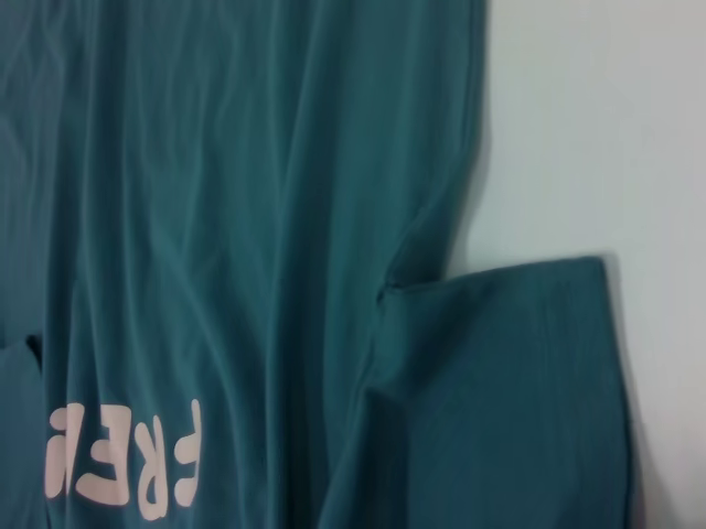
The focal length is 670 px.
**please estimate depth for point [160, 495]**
About 33.0 centimetres

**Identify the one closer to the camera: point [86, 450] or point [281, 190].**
Point [281, 190]

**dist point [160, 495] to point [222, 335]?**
About 8.9 centimetres

